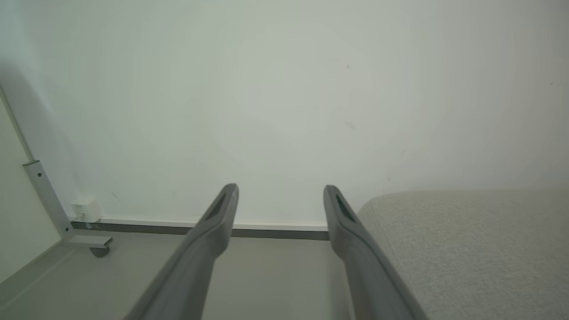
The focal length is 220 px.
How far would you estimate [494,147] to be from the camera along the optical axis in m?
0.613

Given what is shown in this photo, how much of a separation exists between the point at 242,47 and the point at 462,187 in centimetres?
78.5

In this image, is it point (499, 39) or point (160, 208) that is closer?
point (499, 39)

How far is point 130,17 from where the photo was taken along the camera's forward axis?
573 mm

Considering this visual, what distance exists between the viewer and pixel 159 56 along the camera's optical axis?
2.006 ft

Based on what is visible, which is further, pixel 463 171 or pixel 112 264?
pixel 112 264

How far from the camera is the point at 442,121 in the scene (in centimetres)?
60.2

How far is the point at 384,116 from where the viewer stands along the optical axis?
0.615m

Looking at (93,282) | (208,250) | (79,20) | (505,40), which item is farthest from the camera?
(93,282)

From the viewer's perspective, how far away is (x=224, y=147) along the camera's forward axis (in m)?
0.710

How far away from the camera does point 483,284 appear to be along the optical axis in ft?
0.792

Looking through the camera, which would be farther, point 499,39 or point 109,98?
point 109,98

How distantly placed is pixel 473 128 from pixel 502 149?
0.398 ft

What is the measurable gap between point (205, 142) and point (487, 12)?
82.3 cm

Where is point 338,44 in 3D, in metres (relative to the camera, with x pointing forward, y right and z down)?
(0.553, 0.140, -0.341)

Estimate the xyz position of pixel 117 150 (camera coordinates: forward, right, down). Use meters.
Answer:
(0.758, -0.591, -0.096)

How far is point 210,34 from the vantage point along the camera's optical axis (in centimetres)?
57.4

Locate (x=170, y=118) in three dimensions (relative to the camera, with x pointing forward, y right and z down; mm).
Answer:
(687, -362, -188)

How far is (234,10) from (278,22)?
117 mm

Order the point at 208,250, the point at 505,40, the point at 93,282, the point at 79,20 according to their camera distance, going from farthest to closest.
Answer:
1. the point at 93,282
2. the point at 79,20
3. the point at 505,40
4. the point at 208,250

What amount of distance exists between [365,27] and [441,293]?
0.581 metres

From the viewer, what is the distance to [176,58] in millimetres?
610

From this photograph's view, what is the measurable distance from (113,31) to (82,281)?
79.0 cm
